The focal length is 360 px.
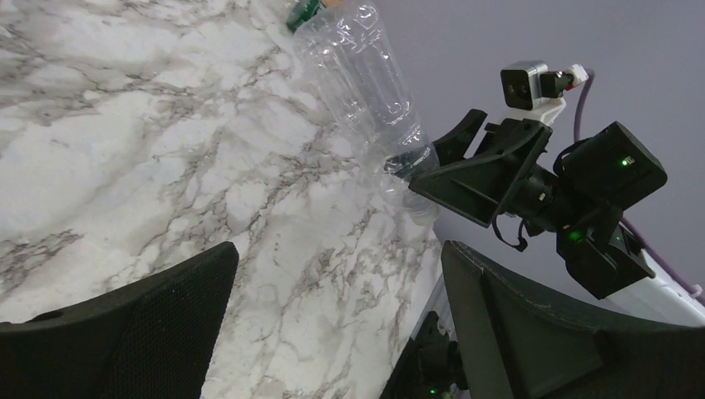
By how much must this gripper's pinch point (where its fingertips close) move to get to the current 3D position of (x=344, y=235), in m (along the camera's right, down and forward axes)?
(-0.010, 0.030, 0.411)

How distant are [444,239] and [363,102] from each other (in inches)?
25.13

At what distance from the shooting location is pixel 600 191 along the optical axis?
34.3cm

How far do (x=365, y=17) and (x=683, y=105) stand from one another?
23.60 inches

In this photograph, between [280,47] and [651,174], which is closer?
[651,174]

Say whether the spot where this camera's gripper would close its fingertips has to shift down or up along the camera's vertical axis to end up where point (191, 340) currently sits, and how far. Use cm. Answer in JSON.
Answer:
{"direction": "down", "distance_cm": 2.3}

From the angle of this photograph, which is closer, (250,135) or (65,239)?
(65,239)

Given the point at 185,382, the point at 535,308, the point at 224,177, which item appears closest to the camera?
the point at 535,308

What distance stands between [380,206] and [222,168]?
1.024ft

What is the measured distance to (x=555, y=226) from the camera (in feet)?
1.250

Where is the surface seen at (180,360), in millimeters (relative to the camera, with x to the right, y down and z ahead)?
(-49, 44, 101)

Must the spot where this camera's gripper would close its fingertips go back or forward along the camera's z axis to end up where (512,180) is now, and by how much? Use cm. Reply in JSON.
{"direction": "forward", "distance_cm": 16.0}

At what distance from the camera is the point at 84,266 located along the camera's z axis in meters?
0.297

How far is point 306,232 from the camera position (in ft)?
1.643

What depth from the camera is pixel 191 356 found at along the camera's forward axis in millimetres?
108

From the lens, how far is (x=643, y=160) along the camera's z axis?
0.319m

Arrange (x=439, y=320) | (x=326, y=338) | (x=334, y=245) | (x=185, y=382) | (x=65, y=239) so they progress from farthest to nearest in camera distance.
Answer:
1. (x=439, y=320)
2. (x=334, y=245)
3. (x=326, y=338)
4. (x=65, y=239)
5. (x=185, y=382)

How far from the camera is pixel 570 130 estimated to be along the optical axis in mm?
635

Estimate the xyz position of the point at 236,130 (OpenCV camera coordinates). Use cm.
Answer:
(-15.3, -9.5, 46.3)

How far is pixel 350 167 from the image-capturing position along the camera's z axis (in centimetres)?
62.5

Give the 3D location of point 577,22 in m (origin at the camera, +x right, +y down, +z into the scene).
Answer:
(0.355, -0.291, 0.570)

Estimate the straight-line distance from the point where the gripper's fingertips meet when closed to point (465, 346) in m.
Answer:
0.060

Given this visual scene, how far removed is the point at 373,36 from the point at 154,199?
0.267 meters

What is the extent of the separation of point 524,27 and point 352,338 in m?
0.576

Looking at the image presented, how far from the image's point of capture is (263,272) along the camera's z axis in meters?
0.427

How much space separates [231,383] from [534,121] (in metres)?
0.377

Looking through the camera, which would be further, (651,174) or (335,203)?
(335,203)
